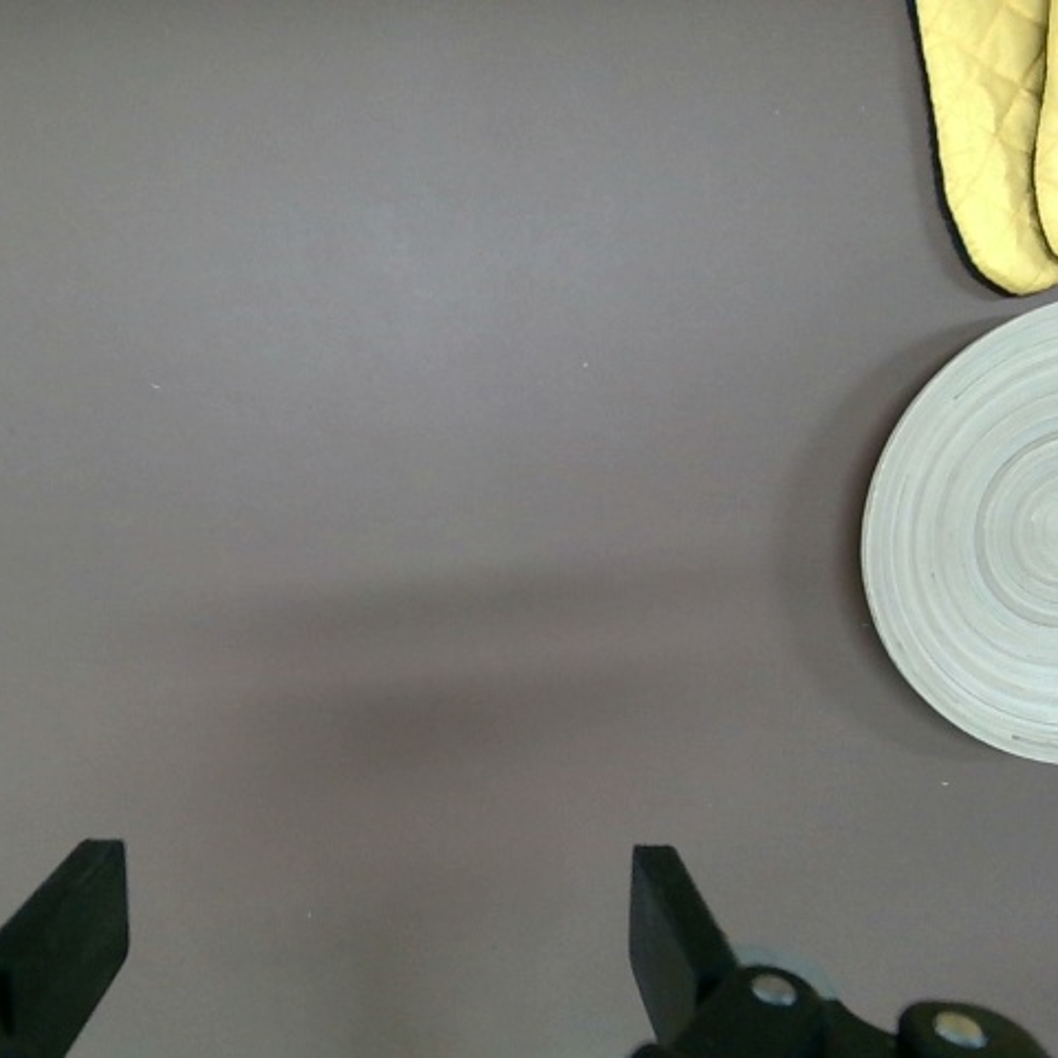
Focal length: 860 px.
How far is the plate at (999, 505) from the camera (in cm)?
54.6
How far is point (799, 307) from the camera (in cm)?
54.3
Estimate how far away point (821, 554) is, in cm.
56.7
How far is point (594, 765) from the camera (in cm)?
59.0
